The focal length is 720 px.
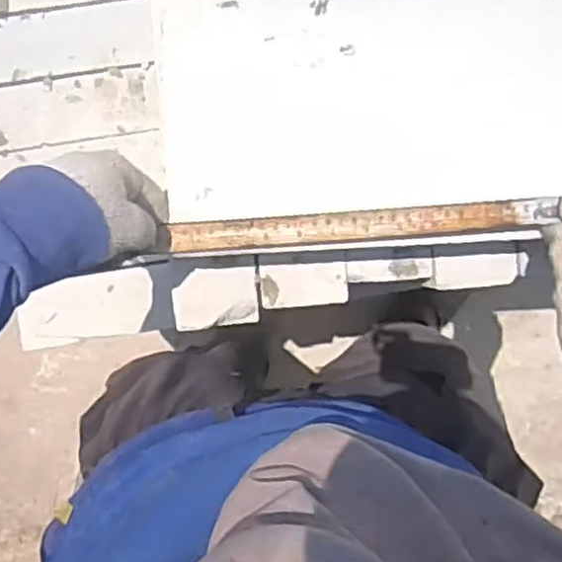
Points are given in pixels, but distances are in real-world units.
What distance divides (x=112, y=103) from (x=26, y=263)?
0.440 m

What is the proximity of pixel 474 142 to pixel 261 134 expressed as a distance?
0.163 metres

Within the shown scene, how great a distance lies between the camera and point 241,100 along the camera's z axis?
538 millimetres

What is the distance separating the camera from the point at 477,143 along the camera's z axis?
1.786ft

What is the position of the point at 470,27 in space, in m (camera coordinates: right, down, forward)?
(0.146, -0.197, 0.540)

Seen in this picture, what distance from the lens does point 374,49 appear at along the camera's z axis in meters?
0.540

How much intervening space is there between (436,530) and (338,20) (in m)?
0.372

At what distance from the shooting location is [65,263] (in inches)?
17.32

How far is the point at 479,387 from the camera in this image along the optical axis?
1442 millimetres

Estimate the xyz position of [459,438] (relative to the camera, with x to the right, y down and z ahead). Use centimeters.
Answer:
(15.1, 13.0, 63.4)

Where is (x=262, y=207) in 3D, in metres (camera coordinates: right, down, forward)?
(-0.015, -0.059, 0.553)

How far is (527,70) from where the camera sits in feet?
1.767

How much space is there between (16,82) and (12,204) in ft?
1.472

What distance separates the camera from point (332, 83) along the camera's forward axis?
54.3cm

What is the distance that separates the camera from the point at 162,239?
54.7 cm

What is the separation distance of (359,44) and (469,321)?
0.992m

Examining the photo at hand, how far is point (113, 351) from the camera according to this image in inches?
54.29
